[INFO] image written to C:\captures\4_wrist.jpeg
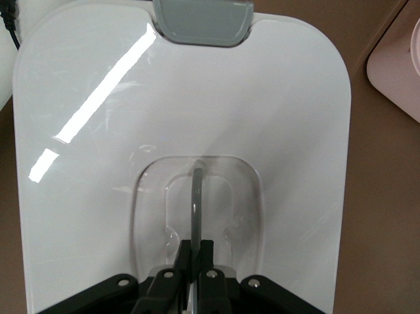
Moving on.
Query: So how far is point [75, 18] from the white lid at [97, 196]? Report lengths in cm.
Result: 11.2 cm
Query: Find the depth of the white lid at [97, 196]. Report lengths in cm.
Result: 17.3 cm
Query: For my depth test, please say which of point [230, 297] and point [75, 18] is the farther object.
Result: Point [75, 18]
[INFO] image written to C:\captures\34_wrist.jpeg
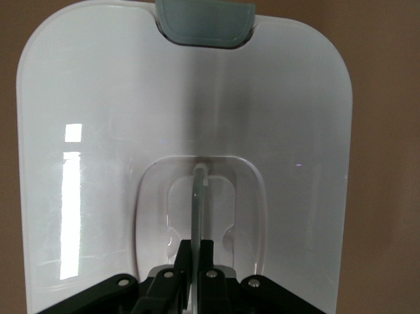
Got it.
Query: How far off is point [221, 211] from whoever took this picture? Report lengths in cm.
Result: 18.4 cm
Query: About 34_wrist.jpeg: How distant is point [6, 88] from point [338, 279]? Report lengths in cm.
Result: 28.8 cm
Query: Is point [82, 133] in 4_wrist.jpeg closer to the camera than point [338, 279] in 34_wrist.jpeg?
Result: Yep
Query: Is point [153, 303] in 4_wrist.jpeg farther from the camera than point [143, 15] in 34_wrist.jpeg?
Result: Nope
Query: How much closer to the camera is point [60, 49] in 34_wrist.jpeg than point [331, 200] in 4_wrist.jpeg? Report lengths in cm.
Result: 2.5 cm
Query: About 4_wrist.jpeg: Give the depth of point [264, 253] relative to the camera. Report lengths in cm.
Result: 19.1 cm
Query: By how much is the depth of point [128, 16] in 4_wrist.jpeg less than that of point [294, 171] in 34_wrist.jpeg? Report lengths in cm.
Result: 3.6 cm
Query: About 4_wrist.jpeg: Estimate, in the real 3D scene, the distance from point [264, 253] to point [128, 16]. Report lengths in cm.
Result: 18.6 cm
